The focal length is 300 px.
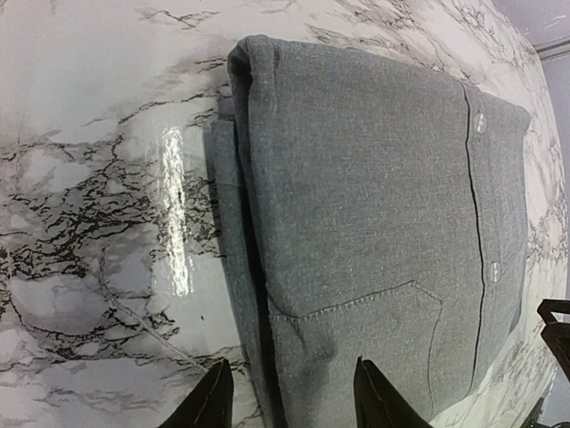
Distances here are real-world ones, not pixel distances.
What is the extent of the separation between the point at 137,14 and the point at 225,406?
157 millimetres

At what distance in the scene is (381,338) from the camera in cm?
12.6

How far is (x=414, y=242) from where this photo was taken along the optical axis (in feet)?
0.433

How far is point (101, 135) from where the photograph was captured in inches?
3.73

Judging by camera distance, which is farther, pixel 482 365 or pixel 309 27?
pixel 482 365

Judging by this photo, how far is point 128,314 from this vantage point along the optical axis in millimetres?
98

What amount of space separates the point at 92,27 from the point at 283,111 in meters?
0.093

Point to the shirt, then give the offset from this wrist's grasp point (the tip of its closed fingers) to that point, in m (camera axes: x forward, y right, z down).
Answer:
(375, 223), offset (0.028, 0.034, -0.052)

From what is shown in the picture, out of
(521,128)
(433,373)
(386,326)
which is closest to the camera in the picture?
(386,326)

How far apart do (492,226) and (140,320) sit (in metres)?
0.205

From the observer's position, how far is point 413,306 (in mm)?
134

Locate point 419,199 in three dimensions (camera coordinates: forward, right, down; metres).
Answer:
(0.133, 0.061, -0.010)

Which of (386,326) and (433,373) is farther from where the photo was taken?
(433,373)

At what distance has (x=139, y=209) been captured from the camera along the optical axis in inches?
4.01

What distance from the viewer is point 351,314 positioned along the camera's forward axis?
11.7 centimetres

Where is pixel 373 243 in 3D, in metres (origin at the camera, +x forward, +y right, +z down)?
(0.121, 0.034, 0.010)

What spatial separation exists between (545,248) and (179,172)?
0.465m

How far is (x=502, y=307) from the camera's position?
0.180 m
